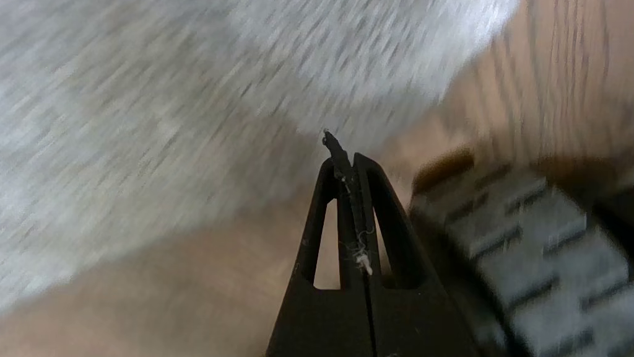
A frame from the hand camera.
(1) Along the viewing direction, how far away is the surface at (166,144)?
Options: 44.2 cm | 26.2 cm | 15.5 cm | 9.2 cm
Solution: 15.5 cm
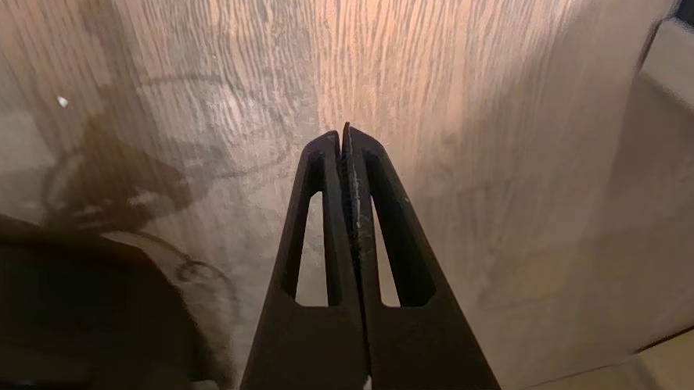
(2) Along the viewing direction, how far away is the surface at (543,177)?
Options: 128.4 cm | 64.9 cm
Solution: 64.9 cm
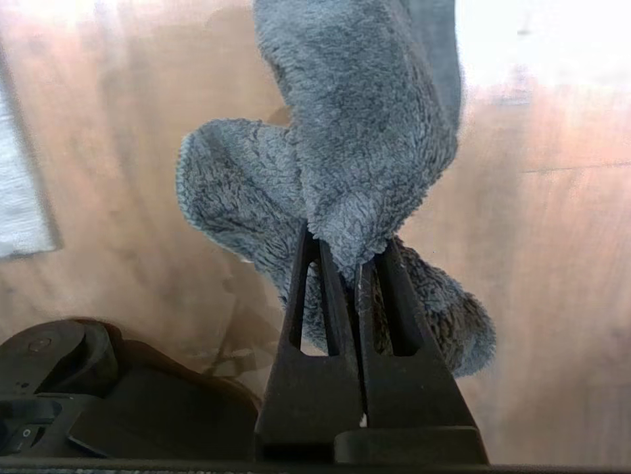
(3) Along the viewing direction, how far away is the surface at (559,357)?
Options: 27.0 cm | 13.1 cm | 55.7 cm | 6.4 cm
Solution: 55.7 cm
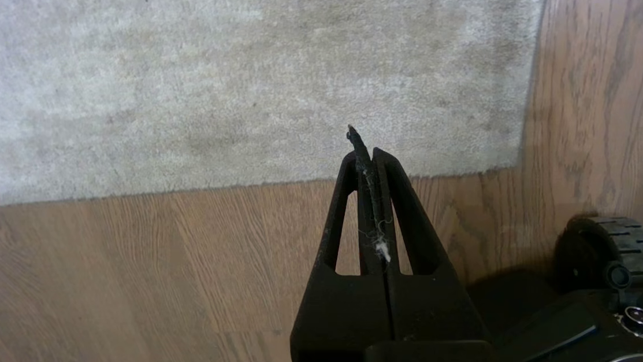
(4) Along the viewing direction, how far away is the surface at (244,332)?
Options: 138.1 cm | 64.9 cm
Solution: 64.9 cm
